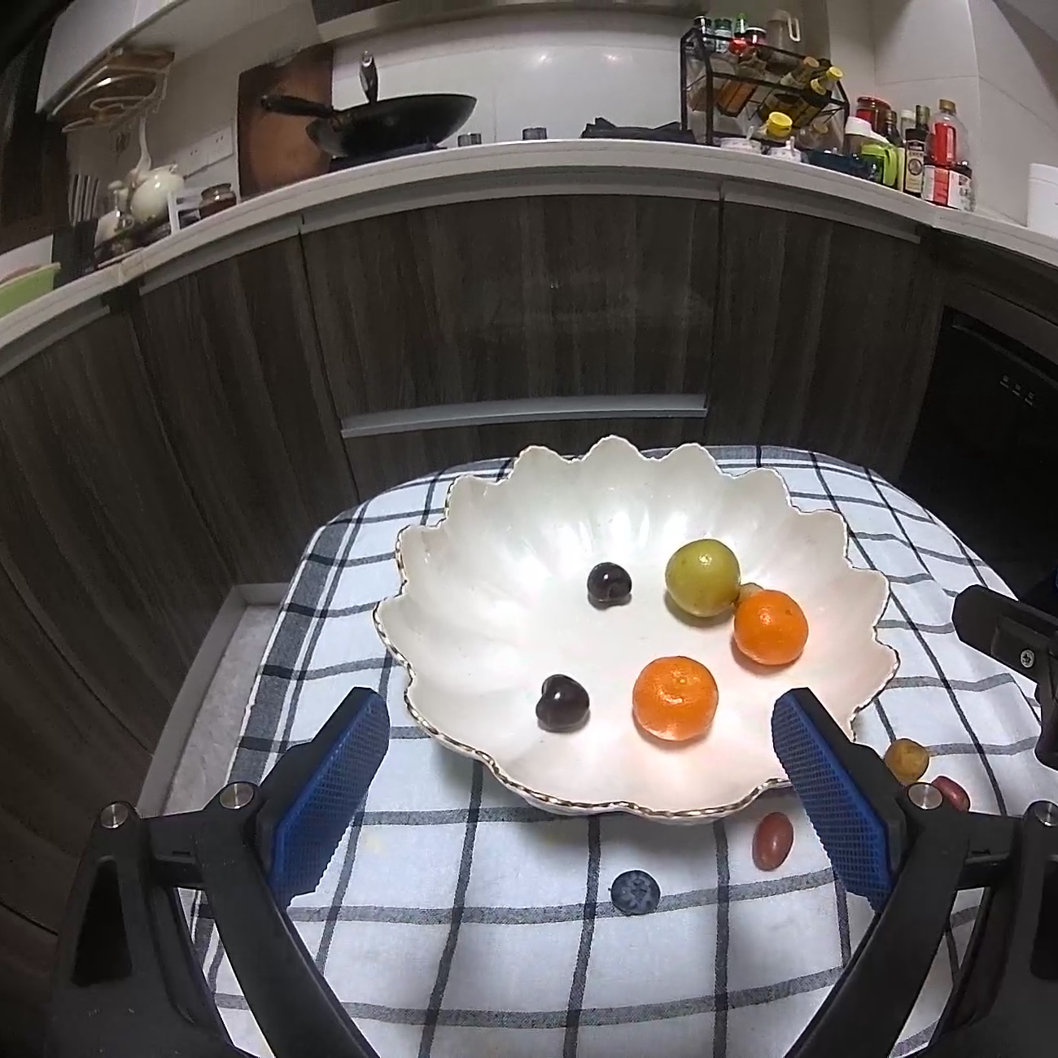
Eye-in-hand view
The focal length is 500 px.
> Which has less clearance from the photo's top edge, the blueberry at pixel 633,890 or the dark cherry at pixel 566,703?
the dark cherry
> Which of the green-yellow fruit at pixel 701,570 or the blueberry sits with a smaller gap to the image's upper border?
the green-yellow fruit
